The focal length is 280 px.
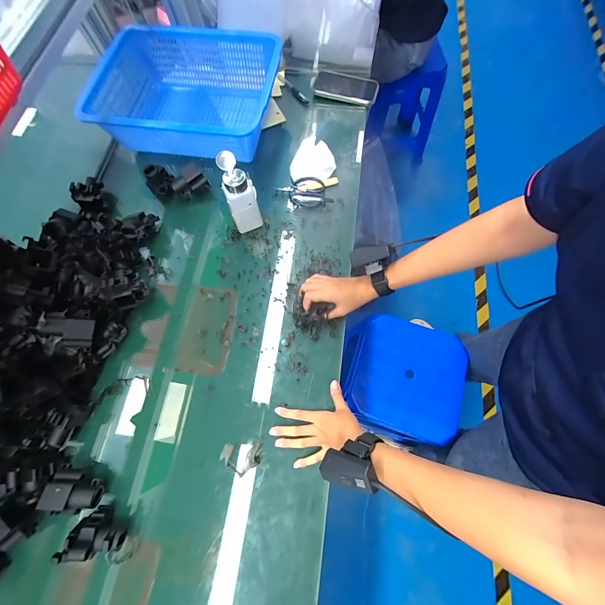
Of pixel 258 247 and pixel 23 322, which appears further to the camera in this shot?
pixel 258 247

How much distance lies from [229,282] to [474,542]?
1.643 feet

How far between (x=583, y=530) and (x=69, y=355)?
64.7cm

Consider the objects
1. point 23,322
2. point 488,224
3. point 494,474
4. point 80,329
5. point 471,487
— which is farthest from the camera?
point 494,474

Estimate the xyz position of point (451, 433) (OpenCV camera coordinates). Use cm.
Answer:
(38.3, 33.6, 70.9)

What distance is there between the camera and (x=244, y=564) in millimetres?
413

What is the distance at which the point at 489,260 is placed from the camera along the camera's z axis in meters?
0.374

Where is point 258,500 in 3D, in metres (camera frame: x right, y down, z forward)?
(-0.070, 0.313, 0.437)

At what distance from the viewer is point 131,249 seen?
0.570 meters

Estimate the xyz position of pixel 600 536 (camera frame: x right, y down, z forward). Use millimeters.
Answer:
(205, 162, 191)

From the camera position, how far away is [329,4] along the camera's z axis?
0.647m

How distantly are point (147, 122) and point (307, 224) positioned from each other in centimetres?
36.9

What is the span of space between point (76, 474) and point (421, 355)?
2.537 ft

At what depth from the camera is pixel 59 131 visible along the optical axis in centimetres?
104.5

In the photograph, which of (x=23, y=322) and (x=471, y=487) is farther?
(x=23, y=322)

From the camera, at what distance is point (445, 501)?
0.919ft

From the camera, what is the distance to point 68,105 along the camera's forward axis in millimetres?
993

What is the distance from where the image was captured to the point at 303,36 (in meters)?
0.712

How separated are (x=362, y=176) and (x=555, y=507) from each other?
103.6 cm

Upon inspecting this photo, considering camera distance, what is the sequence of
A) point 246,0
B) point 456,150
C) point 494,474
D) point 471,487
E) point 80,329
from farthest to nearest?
point 456,150 > point 246,0 > point 494,474 > point 80,329 > point 471,487

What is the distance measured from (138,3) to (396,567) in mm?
2103

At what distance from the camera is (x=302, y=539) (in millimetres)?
420

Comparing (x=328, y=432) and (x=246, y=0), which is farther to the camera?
(x=246, y=0)
